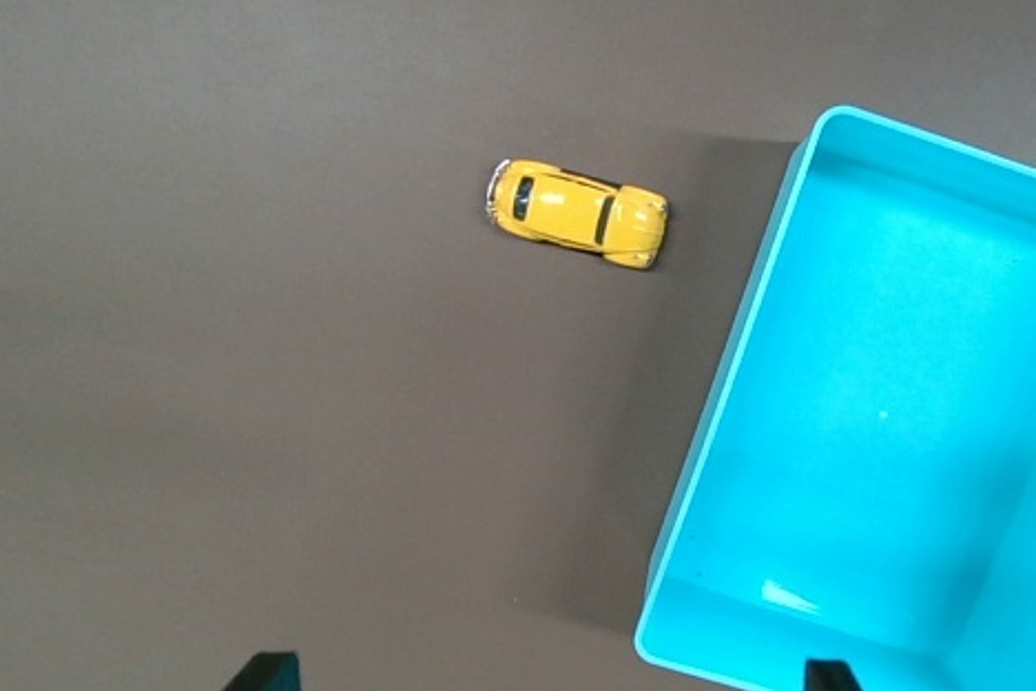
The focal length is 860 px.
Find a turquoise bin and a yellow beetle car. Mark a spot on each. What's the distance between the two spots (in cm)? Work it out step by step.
Turquoise bin: pixel (972, 342), depth ≈ 54.9 cm
Yellow beetle car: pixel (539, 202), depth ≈ 50.9 cm
Gap across the image ≈ 28.7 cm
Depth gap = 54.9 − 50.9 = 4.0 cm
Distance = √(gap across the image² + depth gap²) = √(28.7² + 4.0²) = 29.0 cm
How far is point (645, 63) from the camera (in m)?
0.527
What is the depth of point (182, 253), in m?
0.553
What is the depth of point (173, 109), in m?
0.537
